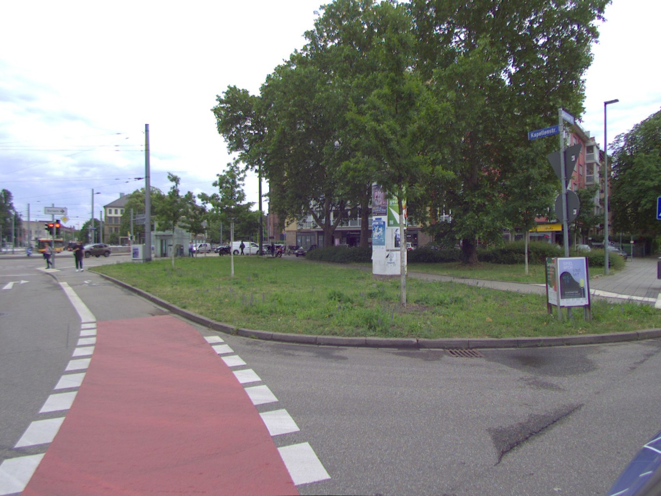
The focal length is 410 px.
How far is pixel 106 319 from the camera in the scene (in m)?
8.38

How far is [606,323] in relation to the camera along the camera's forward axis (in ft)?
23.8

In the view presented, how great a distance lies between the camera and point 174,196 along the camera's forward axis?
24.6 m

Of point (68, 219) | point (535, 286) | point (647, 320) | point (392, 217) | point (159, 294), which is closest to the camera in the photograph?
point (647, 320)

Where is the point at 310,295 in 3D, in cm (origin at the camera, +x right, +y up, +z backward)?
(-55, -123, -1108)

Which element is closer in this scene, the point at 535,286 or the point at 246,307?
the point at 246,307

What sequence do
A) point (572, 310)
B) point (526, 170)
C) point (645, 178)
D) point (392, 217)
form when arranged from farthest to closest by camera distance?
point (645, 178) → point (526, 170) → point (392, 217) → point (572, 310)

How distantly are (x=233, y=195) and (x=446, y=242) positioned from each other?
12.9 metres

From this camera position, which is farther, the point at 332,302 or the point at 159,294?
the point at 159,294

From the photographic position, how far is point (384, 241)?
1576 centimetres

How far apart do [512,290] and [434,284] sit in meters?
2.48

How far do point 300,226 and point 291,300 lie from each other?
48.0 m

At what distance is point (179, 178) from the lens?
25.0 metres

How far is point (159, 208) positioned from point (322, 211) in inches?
989

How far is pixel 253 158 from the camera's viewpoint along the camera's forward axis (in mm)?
30815

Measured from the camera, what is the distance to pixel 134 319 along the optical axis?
8310mm

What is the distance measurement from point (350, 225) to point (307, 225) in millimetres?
6910

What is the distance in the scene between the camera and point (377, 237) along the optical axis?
1595cm

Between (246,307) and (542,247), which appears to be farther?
(542,247)

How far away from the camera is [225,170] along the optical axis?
17.1m

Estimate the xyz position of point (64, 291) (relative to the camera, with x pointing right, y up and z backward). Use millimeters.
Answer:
(-8756, -1386, -13453)

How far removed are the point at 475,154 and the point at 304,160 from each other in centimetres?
1170

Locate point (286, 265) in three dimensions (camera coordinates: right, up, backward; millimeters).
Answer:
(-3006, -1152, -27915)
